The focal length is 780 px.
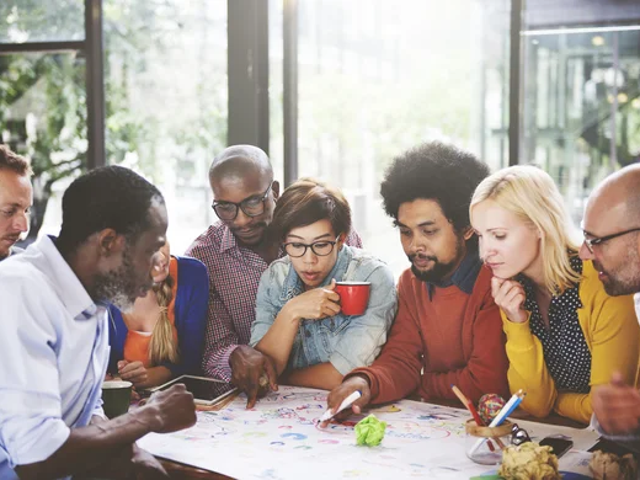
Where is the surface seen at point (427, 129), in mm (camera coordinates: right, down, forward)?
(572, -585, 4131)

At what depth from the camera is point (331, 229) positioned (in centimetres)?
261

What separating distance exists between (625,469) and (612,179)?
756mm

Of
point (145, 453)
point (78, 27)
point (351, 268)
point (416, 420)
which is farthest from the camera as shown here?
point (78, 27)

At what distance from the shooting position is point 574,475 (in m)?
1.79

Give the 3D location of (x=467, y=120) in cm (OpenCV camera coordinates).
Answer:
(75, -62, 399)

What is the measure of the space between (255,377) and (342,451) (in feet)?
1.65

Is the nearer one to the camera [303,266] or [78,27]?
[303,266]

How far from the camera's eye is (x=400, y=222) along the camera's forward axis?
8.36ft

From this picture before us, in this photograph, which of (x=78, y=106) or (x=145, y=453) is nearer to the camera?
(x=145, y=453)

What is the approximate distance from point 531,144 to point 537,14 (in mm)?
786

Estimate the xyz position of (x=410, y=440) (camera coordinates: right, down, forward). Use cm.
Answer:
(24, 53, 205)

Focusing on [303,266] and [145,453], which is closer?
[145,453]

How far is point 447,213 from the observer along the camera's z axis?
252cm

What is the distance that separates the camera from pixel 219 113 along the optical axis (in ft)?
15.1

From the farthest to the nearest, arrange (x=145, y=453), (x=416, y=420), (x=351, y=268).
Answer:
(x=351, y=268), (x=416, y=420), (x=145, y=453)

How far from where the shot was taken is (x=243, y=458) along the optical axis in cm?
191

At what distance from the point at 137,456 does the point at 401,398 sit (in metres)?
0.91

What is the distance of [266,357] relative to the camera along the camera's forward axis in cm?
250

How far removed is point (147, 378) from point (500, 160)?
2.14m

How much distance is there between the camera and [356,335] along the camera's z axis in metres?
2.54

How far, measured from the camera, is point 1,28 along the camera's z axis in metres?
4.58

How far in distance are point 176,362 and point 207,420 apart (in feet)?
1.72
